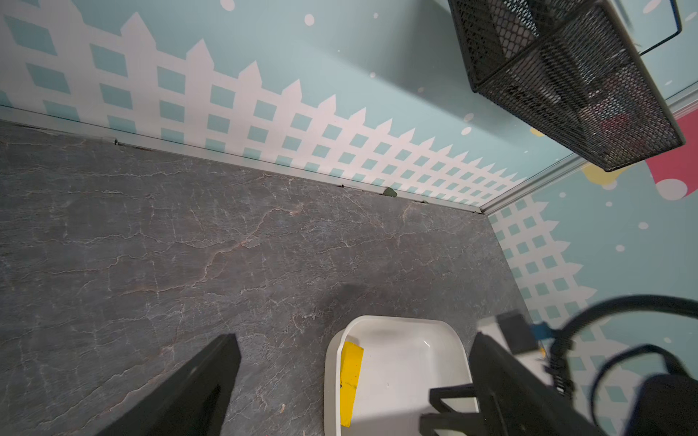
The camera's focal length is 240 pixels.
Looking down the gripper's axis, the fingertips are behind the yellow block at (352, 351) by 6.7 in.
